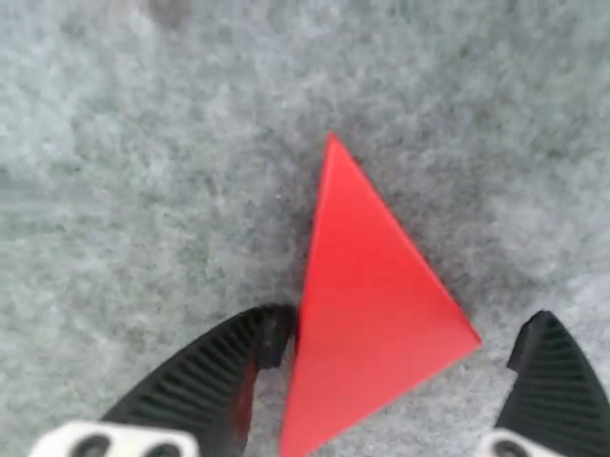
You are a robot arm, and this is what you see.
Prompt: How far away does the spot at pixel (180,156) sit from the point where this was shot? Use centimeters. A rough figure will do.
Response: 10

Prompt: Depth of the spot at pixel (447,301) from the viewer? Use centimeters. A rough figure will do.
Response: 12

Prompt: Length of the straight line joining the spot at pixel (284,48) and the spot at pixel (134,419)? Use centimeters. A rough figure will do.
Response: 8

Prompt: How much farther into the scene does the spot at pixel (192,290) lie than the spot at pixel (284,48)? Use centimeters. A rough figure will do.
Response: 2

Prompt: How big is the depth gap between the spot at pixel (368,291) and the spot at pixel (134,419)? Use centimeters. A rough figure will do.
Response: 3

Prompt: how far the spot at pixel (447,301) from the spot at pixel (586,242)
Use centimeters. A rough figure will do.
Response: 4

